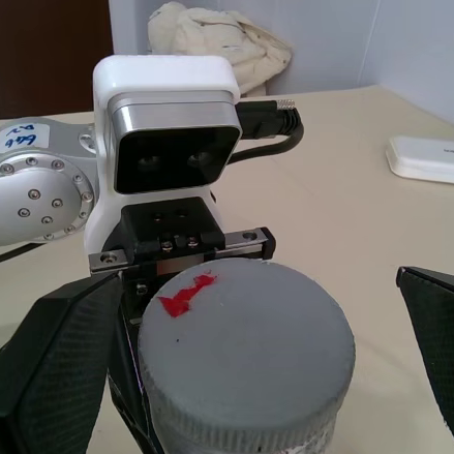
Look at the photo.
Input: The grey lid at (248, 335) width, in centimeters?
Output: Somewhere near 4.7 centimeters.
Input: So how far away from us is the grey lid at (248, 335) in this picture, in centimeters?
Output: About 9.1 centimeters.
